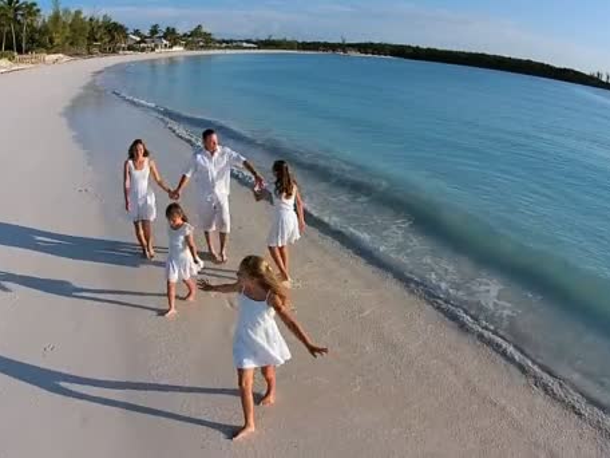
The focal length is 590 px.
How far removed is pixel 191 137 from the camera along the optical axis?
19.7 metres

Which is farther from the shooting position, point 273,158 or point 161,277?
point 273,158

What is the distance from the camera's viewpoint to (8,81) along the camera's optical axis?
133ft

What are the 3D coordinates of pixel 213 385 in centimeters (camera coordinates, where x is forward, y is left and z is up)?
(566, 89, -152)

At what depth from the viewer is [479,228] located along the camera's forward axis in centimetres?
1221

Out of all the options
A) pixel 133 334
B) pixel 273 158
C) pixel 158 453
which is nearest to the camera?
pixel 158 453

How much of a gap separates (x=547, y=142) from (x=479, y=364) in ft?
79.5

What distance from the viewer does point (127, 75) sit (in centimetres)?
5654

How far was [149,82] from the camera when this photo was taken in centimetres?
4917

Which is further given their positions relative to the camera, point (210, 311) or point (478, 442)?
point (210, 311)

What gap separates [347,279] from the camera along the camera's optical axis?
8.62 m

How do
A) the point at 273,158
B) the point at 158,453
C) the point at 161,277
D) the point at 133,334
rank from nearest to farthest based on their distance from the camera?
1. the point at 158,453
2. the point at 133,334
3. the point at 161,277
4. the point at 273,158

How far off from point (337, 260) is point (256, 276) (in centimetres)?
495

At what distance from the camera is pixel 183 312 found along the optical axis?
6.98 meters

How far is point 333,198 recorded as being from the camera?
1345cm

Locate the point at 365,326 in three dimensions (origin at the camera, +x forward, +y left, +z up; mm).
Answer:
(7207, -741, -1186)

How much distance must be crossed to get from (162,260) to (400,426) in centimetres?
455

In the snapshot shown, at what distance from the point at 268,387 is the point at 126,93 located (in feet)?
112

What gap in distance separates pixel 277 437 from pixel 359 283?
3842 millimetres

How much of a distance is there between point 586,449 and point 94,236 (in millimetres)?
7368

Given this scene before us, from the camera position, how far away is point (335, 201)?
13199mm

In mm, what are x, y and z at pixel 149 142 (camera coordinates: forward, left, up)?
(17595, 4743, 2626)
